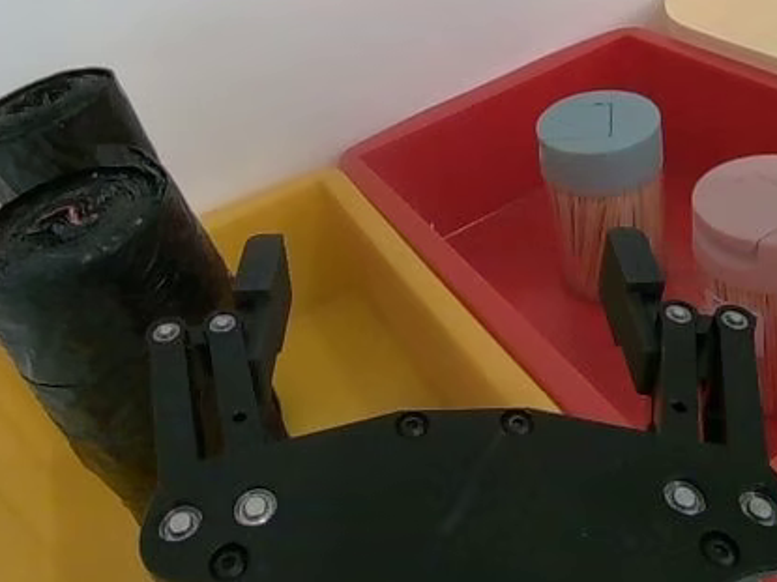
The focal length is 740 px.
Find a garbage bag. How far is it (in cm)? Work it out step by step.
Position in the image: (92, 296)
Endpoints: (32, 387), (220, 259)
Apparent size = √((220 - 32)² + (387 - 259)²) = 227 px
Actual size ≈ 4.8 cm
Distance from the camera = focal length × actual size / apparent size = 740 × 4.8 / 227 = 15.6 cm
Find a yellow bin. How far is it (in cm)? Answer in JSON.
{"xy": [336, 352], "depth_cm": 34.2}
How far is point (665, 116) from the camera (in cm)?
40.3
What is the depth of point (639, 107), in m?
0.312
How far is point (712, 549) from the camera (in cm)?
8.5
